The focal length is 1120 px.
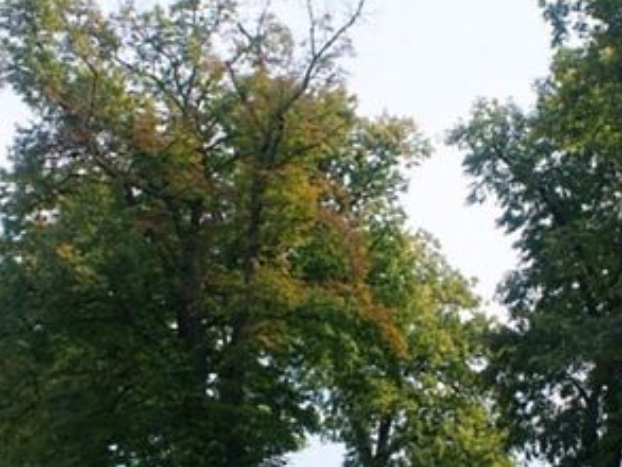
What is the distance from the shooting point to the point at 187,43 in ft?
86.8

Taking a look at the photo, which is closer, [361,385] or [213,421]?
[213,421]

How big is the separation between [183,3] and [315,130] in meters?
4.27

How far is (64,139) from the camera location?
25.1 metres

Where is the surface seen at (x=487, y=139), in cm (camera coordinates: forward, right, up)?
(3534, 556, 297)

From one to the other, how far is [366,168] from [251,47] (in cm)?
585

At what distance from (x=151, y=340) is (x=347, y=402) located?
7982mm

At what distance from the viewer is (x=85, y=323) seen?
83.9 ft

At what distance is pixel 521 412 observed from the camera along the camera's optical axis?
32983mm

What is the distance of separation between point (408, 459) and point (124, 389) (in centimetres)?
2750

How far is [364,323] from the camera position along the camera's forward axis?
26078 mm

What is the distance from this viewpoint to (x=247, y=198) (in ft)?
83.2

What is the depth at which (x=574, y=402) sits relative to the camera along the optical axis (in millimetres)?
32229

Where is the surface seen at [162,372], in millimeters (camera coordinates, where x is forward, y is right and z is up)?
(24201, -3194, -3005)

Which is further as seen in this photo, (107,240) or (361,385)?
(361,385)

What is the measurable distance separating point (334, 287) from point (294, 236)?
5.21ft

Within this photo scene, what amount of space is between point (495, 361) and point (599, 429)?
3669mm

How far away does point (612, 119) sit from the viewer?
2394 cm

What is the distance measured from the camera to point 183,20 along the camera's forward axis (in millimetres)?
26511

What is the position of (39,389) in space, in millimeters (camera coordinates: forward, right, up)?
(26719, -6409, -3705)
